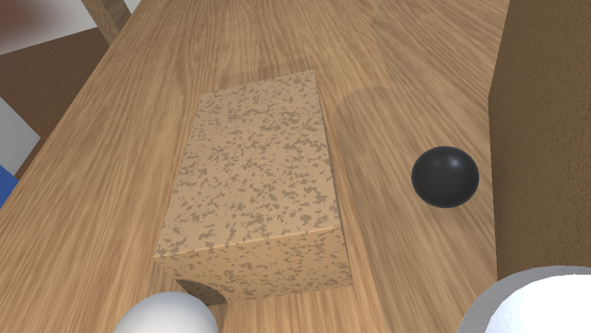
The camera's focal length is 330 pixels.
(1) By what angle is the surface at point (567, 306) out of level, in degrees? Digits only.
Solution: 0
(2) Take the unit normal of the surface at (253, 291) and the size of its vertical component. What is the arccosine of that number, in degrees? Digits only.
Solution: 90
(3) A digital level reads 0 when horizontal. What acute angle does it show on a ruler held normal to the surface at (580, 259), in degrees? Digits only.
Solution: 0
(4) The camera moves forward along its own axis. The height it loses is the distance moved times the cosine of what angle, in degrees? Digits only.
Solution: 47
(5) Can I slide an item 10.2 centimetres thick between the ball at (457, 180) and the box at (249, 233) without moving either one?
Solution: No.
